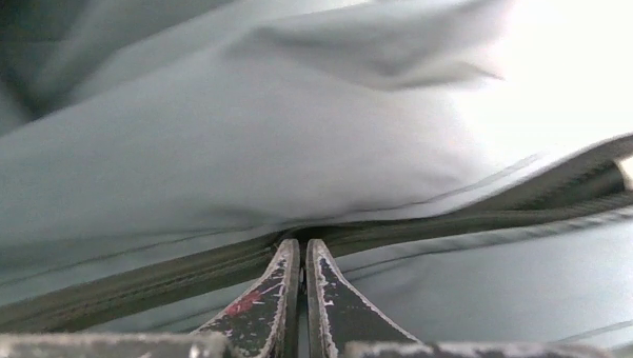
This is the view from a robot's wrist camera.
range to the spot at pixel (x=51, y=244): 6.4 in.
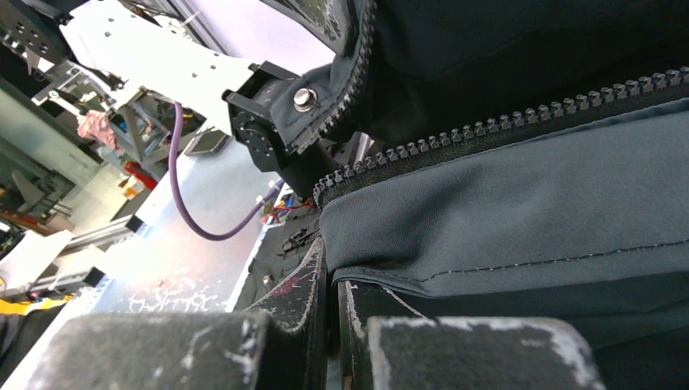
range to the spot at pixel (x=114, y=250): 27.1 in.
